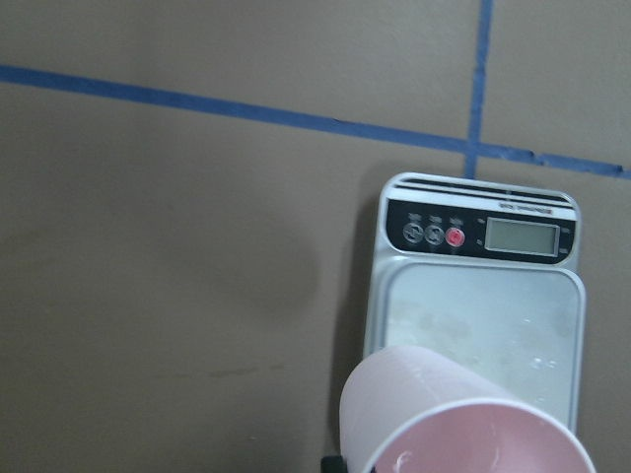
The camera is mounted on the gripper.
For this image, determine the depth of the surface at column 141, row 153. A rough figure will do. Say it as you would aloud.
Twenty-eight centimetres.
Is the surface at column 391, row 423 more in the foreground than the surface at column 233, row 398? Write 1 for yes and 0 for no.
1
How far is the surface at column 59, row 178 from me, looking through this camera? A rough figure will do. Say it as you would aloud.
Twenty-seven centimetres.
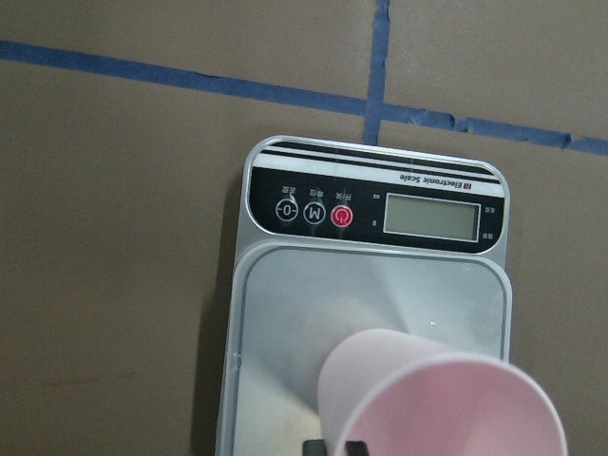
For this image, determine the depth of the surface at column 158, row 393. A rough figure will do. Say it as you would aloud.
Twenty-four centimetres.
Is the surface at column 27, row 85 more in the foreground than the surface at column 529, row 223? Write 1 for yes and 0 for no.
1
How far is the surface at column 154, row 279 from me, looking through this camera? A rough figure will do. Say it as you would aloud.
Twenty-four centimetres.
